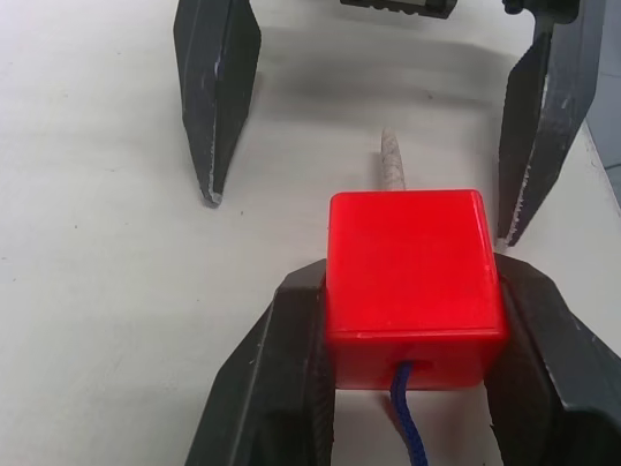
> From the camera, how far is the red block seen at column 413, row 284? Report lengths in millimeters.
76 mm.
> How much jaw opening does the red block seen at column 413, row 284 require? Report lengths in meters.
0.029 m.
